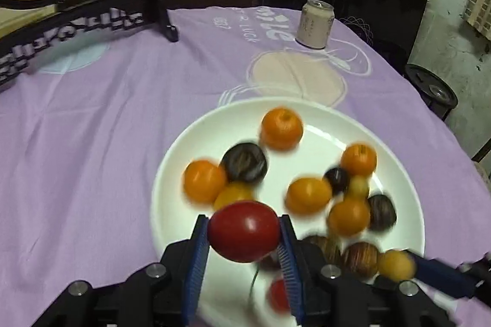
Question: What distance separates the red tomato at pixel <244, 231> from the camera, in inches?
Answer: 4.1

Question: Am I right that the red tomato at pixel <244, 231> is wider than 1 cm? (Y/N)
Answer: Y

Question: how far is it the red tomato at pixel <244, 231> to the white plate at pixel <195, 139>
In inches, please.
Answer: 6.3

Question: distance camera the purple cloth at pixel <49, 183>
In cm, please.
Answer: 22.3

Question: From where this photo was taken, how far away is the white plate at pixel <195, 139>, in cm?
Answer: 25.0

